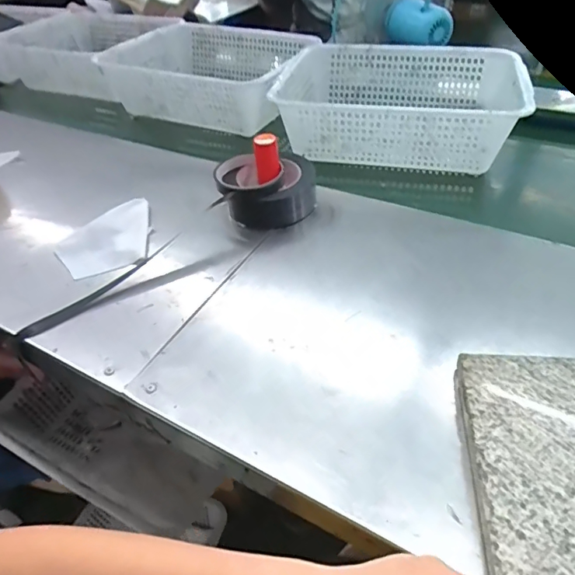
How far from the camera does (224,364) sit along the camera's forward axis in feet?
1.54

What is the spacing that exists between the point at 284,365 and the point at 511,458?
209 millimetres

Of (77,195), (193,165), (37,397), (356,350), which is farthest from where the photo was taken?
(77,195)

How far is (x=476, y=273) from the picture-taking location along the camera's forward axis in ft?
1.72

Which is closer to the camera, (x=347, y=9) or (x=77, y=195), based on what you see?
(x=77, y=195)

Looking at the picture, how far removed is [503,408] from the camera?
386 mm

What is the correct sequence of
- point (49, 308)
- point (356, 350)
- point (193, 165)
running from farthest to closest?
point (193, 165)
point (49, 308)
point (356, 350)

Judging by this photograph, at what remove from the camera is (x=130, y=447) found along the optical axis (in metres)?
0.82

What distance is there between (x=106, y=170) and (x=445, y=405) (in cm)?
80.9

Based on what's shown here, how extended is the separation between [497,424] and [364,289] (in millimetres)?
200

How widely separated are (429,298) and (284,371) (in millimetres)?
179

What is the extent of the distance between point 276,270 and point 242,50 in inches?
30.45

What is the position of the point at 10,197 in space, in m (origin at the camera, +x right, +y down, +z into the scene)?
(-0.513, -0.166, 0.868)

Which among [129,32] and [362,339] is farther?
[129,32]

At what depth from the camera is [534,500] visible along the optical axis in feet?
1.09

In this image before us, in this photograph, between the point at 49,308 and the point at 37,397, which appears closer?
the point at 49,308

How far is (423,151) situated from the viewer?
744mm

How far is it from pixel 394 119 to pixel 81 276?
0.49 m

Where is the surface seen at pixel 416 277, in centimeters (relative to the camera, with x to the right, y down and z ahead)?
(14.6, -1.2, 53.1)

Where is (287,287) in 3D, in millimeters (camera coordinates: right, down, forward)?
(0, 0, 524)

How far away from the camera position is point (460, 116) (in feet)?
2.23

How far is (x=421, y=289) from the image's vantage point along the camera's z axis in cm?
51.8

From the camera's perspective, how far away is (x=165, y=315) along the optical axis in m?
0.52
